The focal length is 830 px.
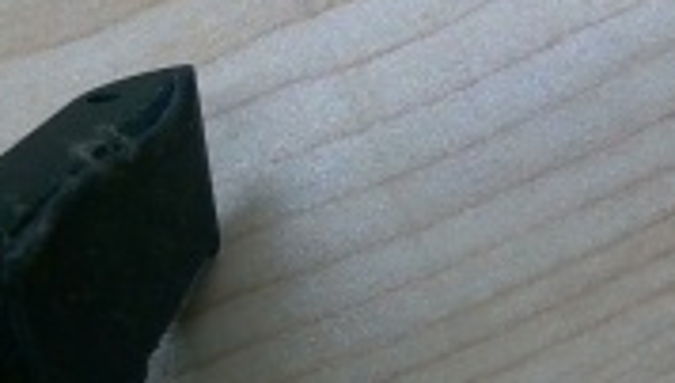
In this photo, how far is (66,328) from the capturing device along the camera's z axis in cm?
7.3

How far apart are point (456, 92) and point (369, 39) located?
14 millimetres

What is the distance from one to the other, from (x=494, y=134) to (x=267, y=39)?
0.033m

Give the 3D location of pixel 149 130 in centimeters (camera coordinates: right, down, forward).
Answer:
(-1.7, -0.6, 8.3)

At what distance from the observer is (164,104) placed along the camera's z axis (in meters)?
0.087

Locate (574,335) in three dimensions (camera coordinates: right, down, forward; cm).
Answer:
(2.7, 1.7, 9.3)

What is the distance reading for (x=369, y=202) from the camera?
0.102 meters

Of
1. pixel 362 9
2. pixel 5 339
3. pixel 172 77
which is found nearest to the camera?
pixel 5 339

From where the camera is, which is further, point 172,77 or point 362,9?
point 362,9

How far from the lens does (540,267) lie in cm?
9.6

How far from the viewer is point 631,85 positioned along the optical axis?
0.101 metres

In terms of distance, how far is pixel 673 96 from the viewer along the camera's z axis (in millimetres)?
99

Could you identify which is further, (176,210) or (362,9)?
(362,9)

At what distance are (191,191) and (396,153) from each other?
0.026 m

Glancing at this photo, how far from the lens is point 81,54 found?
116mm

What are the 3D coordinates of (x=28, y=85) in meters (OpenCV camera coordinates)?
(-0.039, -0.014, 0.116)

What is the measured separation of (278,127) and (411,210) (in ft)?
0.067

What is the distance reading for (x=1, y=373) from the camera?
7.0 centimetres

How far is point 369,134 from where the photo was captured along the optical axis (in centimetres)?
10.5

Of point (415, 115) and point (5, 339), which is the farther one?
point (415, 115)

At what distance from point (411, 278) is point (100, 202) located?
0.037 m

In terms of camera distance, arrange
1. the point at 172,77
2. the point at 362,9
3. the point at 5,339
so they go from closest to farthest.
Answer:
the point at 5,339, the point at 172,77, the point at 362,9
